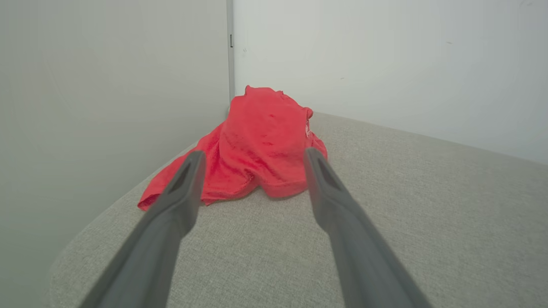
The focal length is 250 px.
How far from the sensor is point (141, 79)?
49.1cm

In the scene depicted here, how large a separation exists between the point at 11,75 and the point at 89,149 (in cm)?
16.5

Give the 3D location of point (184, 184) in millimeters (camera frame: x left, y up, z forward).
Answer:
(31, -10, 84)

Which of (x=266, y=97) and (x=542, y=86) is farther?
(x=542, y=86)

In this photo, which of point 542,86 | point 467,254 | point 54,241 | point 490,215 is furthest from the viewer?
point 542,86

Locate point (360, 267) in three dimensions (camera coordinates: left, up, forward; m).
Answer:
(-0.022, -0.029, 0.065)

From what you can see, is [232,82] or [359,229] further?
[232,82]

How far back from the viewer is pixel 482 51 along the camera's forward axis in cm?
51.4

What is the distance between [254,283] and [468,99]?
62.3cm

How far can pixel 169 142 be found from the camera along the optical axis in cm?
61.6

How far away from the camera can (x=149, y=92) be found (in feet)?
1.702

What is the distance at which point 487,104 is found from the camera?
0.553m

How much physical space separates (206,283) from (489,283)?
24.8 cm

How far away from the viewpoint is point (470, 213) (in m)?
0.283

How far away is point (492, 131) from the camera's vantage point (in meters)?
0.571

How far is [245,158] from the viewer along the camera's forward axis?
307 mm

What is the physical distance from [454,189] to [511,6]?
1.433 ft

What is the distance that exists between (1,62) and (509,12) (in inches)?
33.72

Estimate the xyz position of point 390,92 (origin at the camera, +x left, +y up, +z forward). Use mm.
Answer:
(-293, 157, 629)

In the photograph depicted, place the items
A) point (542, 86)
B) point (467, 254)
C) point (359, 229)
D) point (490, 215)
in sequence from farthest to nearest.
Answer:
point (542, 86), point (490, 215), point (467, 254), point (359, 229)

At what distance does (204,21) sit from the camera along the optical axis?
1.975 feet

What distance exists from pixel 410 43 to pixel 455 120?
215mm

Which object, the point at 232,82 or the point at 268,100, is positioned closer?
the point at 268,100
